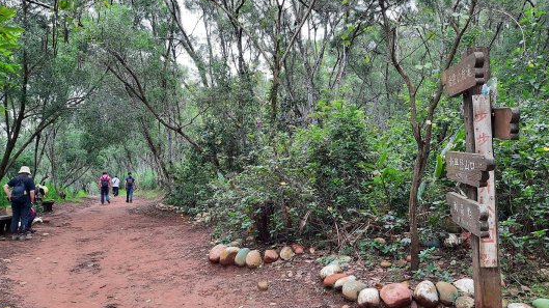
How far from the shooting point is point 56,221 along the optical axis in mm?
11124

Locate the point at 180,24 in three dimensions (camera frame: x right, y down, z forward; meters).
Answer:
(-3.53, -4.85, 14.43)

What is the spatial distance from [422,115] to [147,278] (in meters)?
5.13

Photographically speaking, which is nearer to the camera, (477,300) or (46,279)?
(477,300)

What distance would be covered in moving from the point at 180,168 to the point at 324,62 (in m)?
10.7

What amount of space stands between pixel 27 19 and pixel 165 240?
826cm

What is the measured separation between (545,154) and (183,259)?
5341mm

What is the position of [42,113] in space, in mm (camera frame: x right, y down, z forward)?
(-7584, -1321, 12489)

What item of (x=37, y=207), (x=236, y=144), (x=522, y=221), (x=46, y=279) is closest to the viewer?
(x=522, y=221)

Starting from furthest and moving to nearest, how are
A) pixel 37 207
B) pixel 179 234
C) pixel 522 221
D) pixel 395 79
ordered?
pixel 395 79, pixel 37 207, pixel 179 234, pixel 522 221

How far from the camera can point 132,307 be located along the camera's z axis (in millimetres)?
4510

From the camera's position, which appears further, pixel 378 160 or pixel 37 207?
pixel 37 207

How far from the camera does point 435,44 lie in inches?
667

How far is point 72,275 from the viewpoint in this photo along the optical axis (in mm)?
5852

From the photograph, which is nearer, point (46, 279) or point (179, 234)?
point (46, 279)

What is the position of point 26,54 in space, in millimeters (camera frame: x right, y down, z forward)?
(-7236, -2906, 11187)

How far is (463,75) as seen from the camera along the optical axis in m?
3.56

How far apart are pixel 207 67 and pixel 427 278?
37.7ft

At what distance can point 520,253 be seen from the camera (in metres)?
4.10

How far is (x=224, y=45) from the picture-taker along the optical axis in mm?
16790

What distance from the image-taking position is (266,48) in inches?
468

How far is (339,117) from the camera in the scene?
5.97 m

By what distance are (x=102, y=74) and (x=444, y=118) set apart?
11704mm
